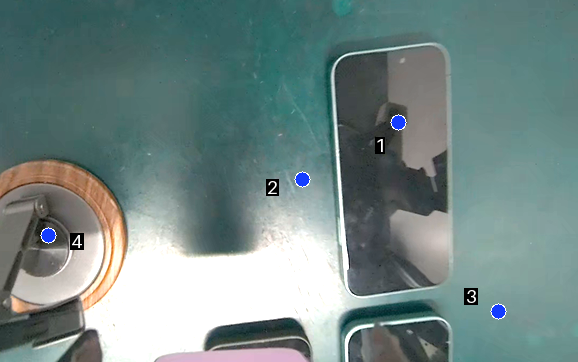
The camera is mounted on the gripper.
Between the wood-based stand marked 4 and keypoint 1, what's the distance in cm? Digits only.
22.1
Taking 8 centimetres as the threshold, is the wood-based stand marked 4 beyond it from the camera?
yes
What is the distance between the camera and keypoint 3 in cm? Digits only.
28.4
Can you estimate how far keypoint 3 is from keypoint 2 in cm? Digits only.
16.5
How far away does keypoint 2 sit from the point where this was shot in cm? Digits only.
23.6
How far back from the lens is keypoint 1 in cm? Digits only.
23.7
